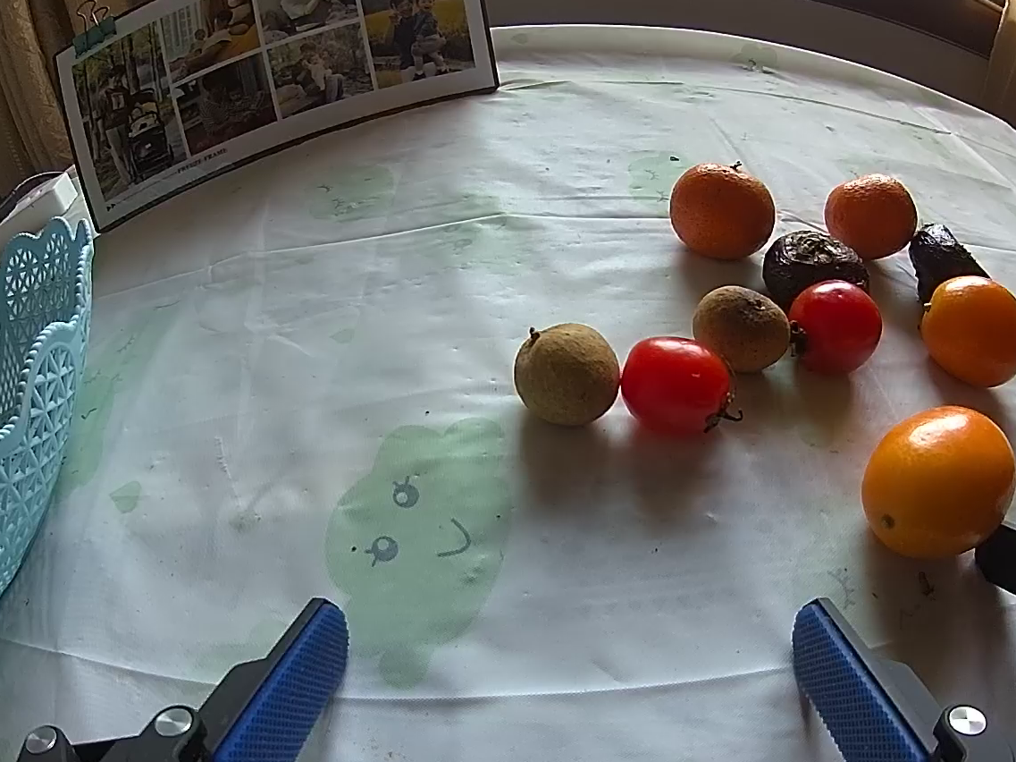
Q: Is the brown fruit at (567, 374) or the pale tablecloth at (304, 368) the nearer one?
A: the brown fruit
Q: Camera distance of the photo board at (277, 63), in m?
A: 0.243 m
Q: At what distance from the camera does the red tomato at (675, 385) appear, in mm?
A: 128 mm
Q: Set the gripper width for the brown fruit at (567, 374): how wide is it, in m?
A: 0.026 m
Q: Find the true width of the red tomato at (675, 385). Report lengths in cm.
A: 2.7 cm
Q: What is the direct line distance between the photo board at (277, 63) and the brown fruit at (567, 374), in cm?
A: 30.9 cm
